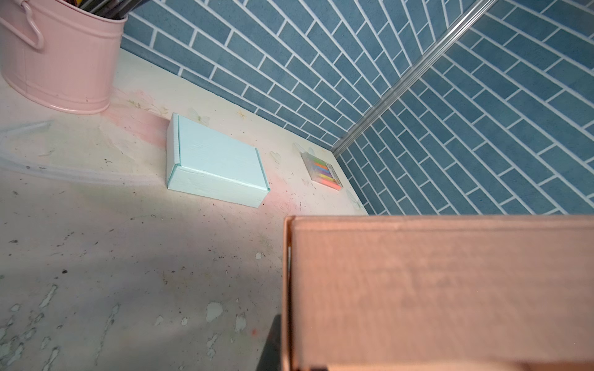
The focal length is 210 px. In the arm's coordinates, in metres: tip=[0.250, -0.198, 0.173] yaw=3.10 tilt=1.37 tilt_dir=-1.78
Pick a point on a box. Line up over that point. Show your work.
Box: pixel (434, 288)
Where the gripper would land: (287, 323)
Error right in the picture ~ -0.004 m
Error up in the picture ~ -0.011 m, after correcting for the viewing angle (in raw pixels, the point is above the landing spot)
Picture right, in the arm's axes = (cos(yaw), sin(yaw)) = (cos(3.10), sin(3.10)) = (-0.999, 0.042)
Picture up, in the arm's axes = (-sin(yaw), cos(yaw)) = (-0.042, -0.999)
Move = error right * picture right + error up * picture up = -0.004 * (-0.999, 0.042) + (-0.011) * (-0.042, -0.999) = (0.004, 0.011) m
New position = tip + move = (0.250, -0.198) + (0.004, 0.011) = (0.254, -0.187) m
Length of the move = sqrt(0.004**2 + 0.011**2) = 0.012 m
Lined up before the move (within 0.02 m)? 0.012 < 0.02, so yes
